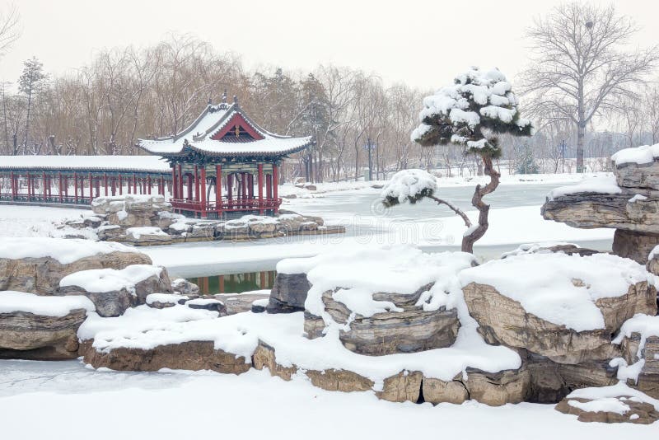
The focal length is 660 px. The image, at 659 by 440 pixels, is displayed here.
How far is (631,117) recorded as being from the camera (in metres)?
55.9

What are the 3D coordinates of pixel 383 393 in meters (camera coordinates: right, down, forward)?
(0.68, 2.19, 8.32)

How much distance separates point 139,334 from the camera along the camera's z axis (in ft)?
33.8

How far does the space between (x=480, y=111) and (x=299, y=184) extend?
38553 millimetres

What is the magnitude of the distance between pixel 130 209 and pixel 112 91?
835 inches

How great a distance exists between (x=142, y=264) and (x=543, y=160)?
64.8 metres

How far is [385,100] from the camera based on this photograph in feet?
185

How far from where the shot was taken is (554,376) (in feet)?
28.0

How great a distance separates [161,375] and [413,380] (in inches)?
151

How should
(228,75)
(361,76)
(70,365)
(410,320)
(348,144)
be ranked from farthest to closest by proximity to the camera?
1. (348,144)
2. (361,76)
3. (228,75)
4. (70,365)
5. (410,320)

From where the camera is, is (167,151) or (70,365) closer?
(70,365)

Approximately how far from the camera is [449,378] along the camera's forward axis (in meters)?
8.27

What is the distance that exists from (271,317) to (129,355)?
2.26 meters

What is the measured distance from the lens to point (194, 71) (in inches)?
1779

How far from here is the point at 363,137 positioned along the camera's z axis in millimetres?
67500

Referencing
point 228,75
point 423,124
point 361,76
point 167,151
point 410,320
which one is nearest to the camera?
point 410,320

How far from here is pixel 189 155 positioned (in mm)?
26578

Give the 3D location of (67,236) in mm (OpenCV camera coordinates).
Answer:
(-9590, 587, 24094)

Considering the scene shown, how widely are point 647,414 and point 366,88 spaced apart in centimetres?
5004

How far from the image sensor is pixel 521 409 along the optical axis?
8031 millimetres

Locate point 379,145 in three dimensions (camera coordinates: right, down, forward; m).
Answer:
(4.61, -6.90, 60.97)

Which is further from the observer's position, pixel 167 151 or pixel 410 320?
pixel 167 151

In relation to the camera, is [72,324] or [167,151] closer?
[72,324]
